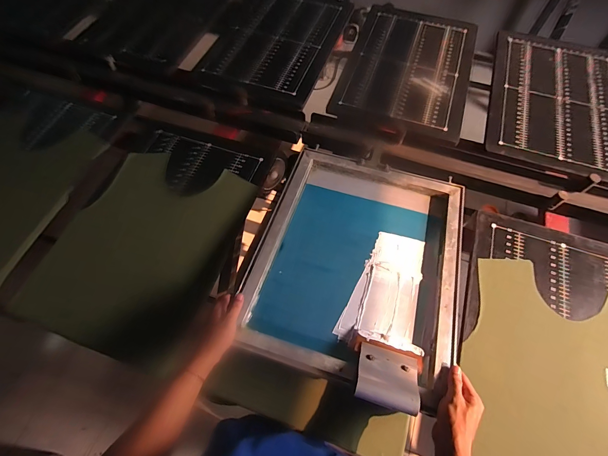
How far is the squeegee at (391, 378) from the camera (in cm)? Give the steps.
Endpoints: (362, 342), (416, 415)
True size ≈ 15.7 cm
Apparent size = √((416 − 362)² + (415 − 342)²) = 91 px
Focal length ≈ 310 px
Depth = focal length × true size ÷ apparent size = 310 × 15.7 ÷ 91 = 53.5 cm
